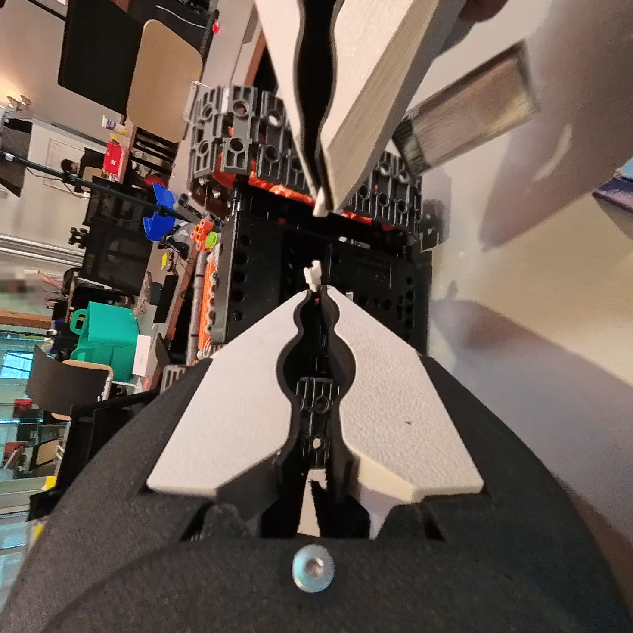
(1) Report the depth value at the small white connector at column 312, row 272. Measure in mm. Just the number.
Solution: 140
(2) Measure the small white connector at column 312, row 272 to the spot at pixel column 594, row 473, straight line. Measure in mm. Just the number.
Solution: 135
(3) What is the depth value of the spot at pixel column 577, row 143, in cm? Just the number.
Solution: 15.6
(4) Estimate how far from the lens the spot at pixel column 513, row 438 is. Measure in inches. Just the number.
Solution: 2.8
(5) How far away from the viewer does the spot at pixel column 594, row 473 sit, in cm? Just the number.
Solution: 13.3
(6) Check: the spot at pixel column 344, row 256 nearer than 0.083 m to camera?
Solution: No
